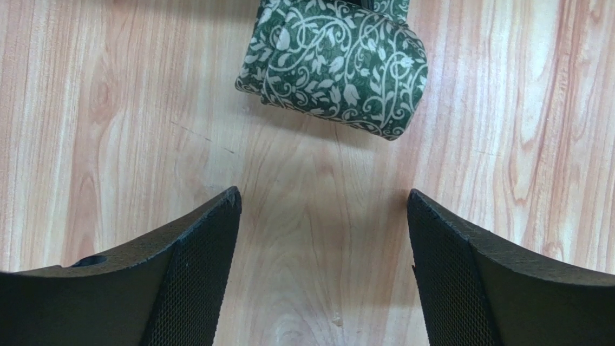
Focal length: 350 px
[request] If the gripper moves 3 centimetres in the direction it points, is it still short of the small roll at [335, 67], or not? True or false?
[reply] false
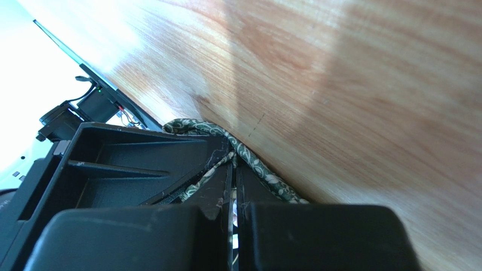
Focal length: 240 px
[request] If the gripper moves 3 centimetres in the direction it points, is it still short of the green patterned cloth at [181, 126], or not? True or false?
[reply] false
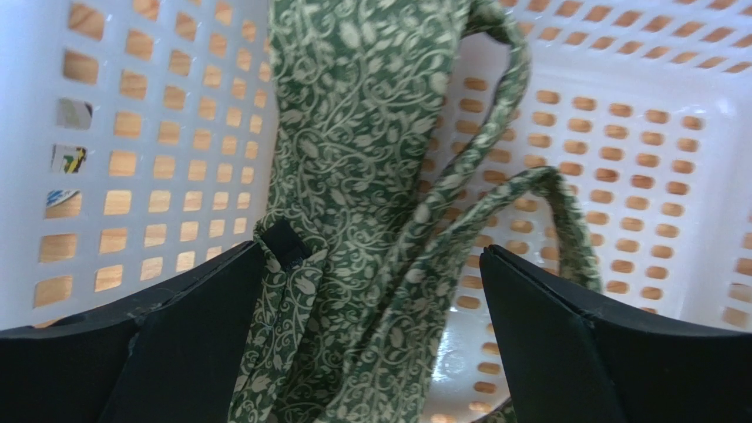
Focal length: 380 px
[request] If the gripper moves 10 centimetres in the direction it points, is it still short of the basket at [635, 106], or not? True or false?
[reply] false
